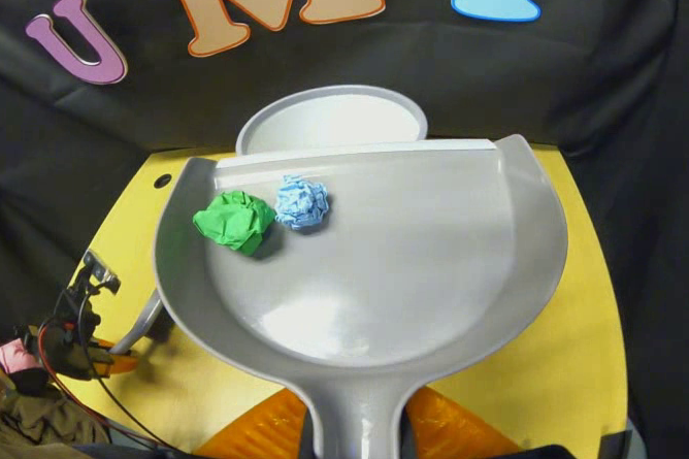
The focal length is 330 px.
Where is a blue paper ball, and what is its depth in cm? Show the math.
Pixel: (302, 202)
Endpoints: (276, 194), (328, 215)
Apparent span = sqrt((328 - 276)^2 + (215 - 194)^2) = 56 px
Actual span ≈ 3.1 cm
Depth = focal length * actual span / apparent span = 330 * 3.1 / 56 = 18.3 cm
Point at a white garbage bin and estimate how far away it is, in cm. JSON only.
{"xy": [331, 119], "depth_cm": 43.5}
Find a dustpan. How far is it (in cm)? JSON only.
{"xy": [394, 273], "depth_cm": 15.6}
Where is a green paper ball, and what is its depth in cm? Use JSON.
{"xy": [236, 220], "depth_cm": 16.3}
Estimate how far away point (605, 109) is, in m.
0.487
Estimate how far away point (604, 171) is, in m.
0.603
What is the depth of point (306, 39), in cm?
44.2
